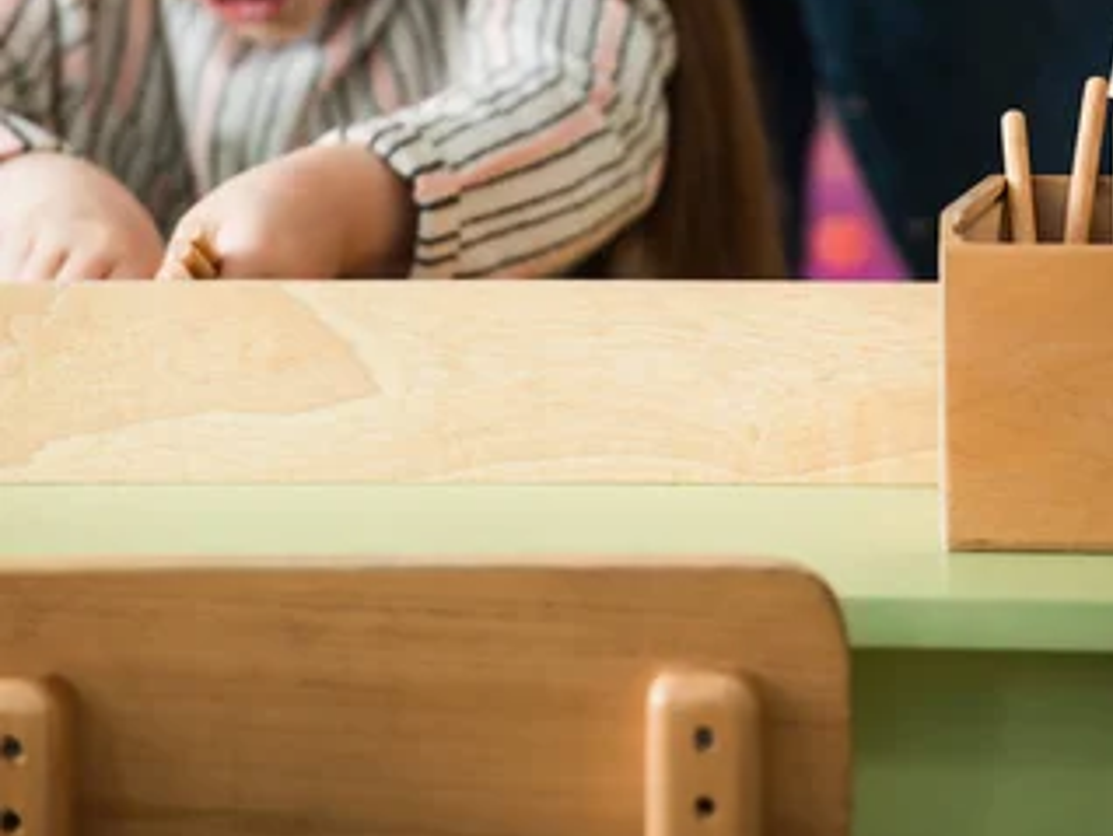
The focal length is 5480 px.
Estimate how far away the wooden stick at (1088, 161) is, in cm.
161.6
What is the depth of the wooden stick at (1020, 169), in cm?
163.4
